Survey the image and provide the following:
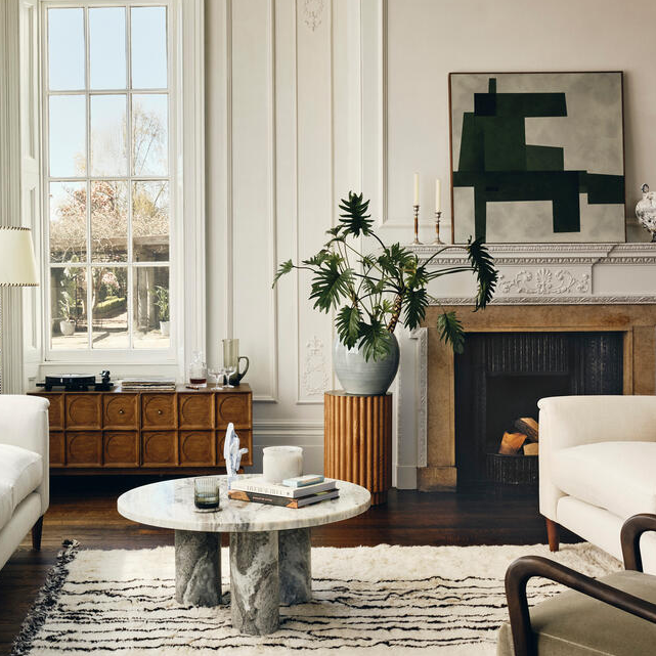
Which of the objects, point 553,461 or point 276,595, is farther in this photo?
point 553,461

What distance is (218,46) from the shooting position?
4727 mm

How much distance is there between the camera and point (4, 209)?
470 cm

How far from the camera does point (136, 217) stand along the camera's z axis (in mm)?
4971

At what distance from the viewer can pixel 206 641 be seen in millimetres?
2300

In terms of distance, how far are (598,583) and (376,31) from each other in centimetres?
368

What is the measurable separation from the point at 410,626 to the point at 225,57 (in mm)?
3451

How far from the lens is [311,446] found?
15.6ft

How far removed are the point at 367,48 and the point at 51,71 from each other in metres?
1.95

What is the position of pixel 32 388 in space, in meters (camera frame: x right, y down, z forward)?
(-1.72, 0.35, 4.78)

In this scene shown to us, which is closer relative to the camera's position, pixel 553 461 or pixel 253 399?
pixel 553 461

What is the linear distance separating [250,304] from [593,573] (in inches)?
99.3

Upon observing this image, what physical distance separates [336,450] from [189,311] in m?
1.29

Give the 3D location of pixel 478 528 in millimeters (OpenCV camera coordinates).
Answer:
(656, 874, 3584)

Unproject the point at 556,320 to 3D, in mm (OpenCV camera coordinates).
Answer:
(1219, -38, 4399)

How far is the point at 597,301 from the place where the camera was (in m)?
4.39

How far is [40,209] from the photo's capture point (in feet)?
16.1

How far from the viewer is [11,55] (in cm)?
470

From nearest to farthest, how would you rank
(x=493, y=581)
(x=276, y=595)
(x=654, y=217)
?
(x=276, y=595) → (x=493, y=581) → (x=654, y=217)

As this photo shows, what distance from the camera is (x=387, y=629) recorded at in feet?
7.84

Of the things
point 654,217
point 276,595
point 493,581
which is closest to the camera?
point 276,595

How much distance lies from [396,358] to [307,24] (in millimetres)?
2045

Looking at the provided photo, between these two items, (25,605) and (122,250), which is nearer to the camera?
(25,605)
